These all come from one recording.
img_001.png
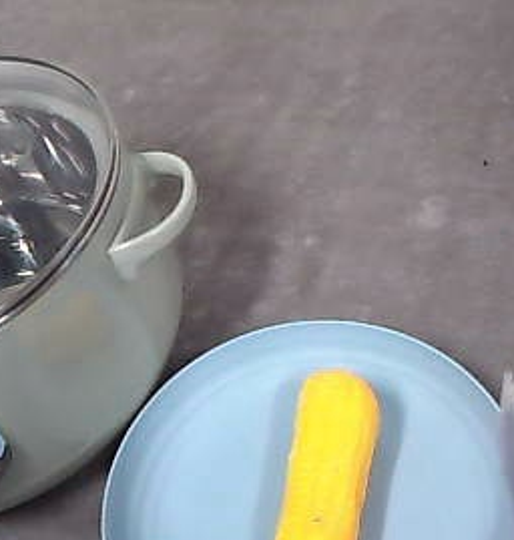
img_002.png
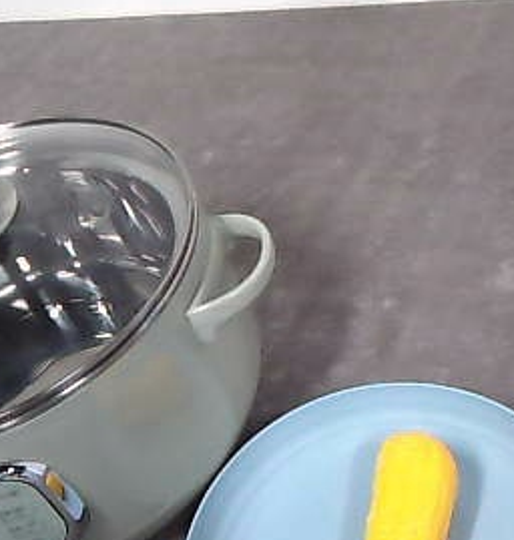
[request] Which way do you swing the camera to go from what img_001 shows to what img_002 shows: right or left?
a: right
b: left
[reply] b
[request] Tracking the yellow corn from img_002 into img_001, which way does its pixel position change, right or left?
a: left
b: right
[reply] a
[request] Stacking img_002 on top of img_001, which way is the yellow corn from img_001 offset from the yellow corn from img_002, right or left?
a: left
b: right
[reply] a
